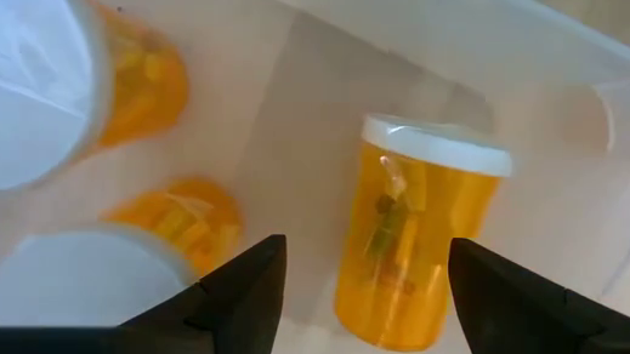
| the orange bottle @ (x=409, y=239) z distance from camera | 4 inches |
| deeper object, the spot at (x=432, y=229) vs the spot at (x=484, y=135) | the spot at (x=484, y=135) |
| point-to-point distance the spot at (x=449, y=69)–the orange bottle @ (x=409, y=239) | 3 inches |
| more distant of the spot at (x=449, y=69) / the spot at (x=7, y=27) | the spot at (x=449, y=69) |
